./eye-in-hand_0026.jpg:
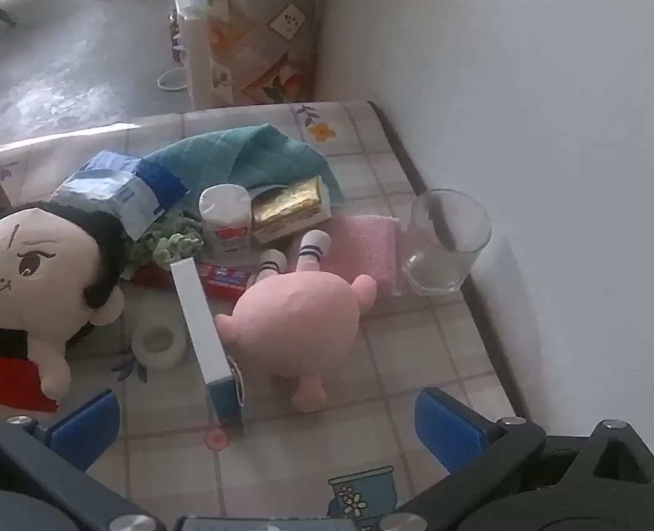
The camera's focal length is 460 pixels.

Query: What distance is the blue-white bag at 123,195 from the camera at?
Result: About 0.386m from the camera.
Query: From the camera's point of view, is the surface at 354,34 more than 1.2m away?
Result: nope
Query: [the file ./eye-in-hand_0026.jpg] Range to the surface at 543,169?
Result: Depth: 0.336m.
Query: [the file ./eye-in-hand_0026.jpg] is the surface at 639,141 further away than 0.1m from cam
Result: yep
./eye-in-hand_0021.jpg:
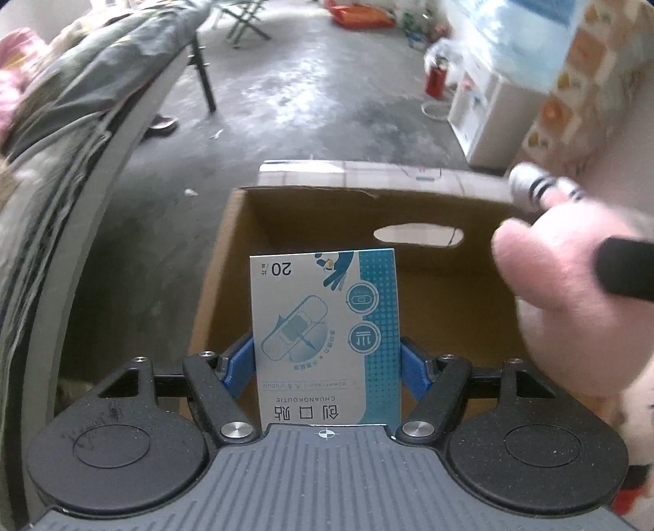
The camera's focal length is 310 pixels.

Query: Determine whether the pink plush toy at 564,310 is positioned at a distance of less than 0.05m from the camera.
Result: nope
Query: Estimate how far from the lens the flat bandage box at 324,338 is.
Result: Looks like 0.118m.
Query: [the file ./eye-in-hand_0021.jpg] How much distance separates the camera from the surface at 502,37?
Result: Close to 0.525m.
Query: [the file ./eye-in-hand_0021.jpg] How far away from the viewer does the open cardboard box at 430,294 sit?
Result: Maybe 0.274m.
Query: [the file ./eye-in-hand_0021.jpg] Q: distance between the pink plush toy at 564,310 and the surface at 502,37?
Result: Just about 0.854m.
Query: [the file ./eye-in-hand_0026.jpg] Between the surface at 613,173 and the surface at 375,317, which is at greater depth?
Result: It would be the surface at 375,317.
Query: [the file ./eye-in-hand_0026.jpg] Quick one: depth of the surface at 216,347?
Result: The surface at 216,347 sits about 0.304m away.
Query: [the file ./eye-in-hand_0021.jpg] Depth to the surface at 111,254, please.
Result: The depth is 0.775m.
